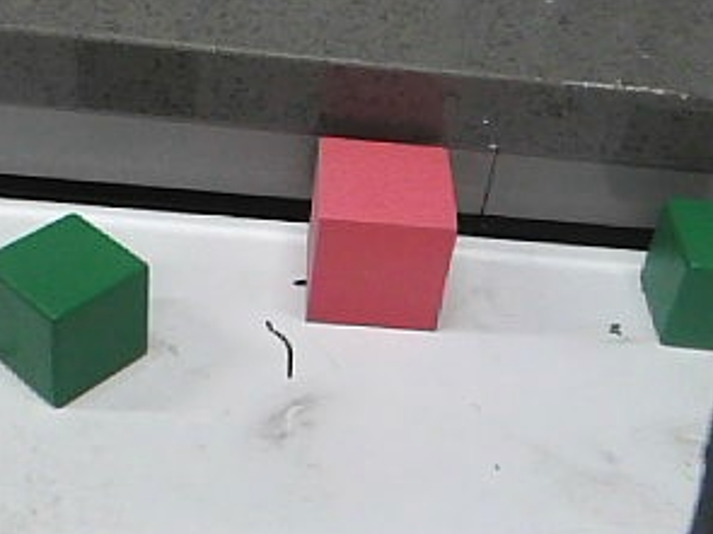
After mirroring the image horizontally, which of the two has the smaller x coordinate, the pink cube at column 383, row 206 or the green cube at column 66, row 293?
the pink cube
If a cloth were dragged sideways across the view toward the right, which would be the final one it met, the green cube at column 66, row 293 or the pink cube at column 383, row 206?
the pink cube
